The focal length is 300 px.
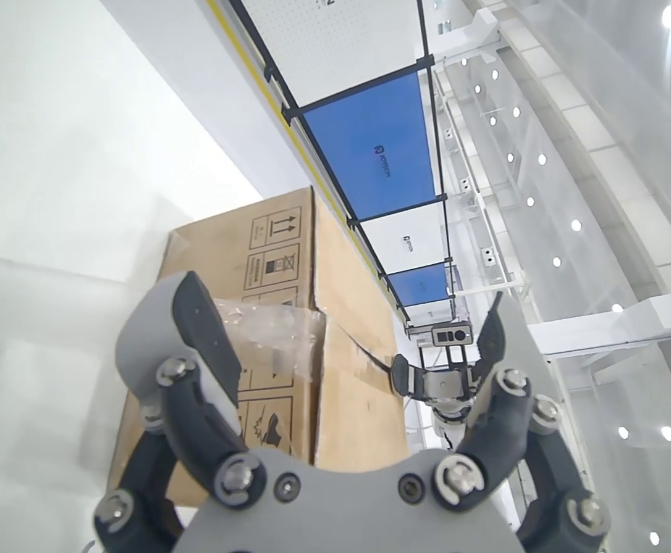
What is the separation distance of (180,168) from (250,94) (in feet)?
6.177

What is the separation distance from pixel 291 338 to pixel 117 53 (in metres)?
0.332

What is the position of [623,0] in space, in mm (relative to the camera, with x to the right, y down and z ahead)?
(4291, -4164, 3604)

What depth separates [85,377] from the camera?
0.692ft

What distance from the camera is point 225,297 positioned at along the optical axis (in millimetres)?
238

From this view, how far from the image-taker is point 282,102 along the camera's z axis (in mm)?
2322

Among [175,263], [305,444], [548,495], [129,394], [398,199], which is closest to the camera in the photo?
[548,495]

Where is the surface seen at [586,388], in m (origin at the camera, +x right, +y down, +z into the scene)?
(5.053, 2.278, 5.483)

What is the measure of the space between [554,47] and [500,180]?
2.667 metres

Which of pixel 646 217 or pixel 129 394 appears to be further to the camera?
pixel 646 217

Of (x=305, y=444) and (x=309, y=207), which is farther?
(x=309, y=207)

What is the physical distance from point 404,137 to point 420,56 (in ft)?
2.112

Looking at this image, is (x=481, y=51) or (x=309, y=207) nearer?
(x=309, y=207)

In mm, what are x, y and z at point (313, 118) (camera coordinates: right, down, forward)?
(-179, -1283, 2395)

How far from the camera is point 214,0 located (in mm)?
1631

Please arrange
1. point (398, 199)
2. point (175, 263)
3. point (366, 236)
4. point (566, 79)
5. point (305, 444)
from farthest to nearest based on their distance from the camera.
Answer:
point (566, 79) > point (366, 236) > point (398, 199) > point (175, 263) > point (305, 444)

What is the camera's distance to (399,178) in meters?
2.941

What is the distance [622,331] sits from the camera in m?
3.895

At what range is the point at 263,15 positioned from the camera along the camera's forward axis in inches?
69.99

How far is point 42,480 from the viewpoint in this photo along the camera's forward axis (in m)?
0.173

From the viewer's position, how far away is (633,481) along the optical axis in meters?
4.273

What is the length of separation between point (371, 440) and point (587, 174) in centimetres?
660.7

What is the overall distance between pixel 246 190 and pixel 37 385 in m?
0.344
